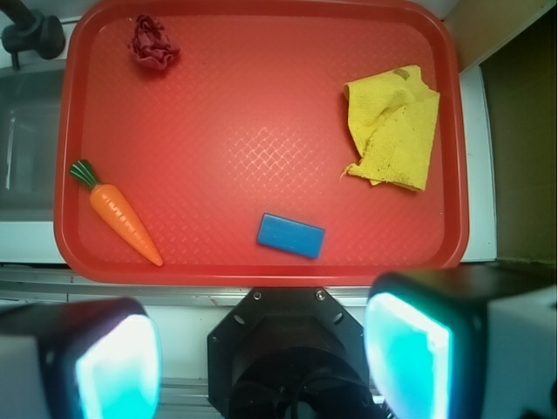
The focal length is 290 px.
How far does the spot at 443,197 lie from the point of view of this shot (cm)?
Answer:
28.8
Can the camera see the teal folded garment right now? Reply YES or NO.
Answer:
NO
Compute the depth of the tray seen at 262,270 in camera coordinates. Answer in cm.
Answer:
27.5
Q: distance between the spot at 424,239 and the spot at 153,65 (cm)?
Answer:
31.6
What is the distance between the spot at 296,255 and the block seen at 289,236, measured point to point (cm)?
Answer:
2.3
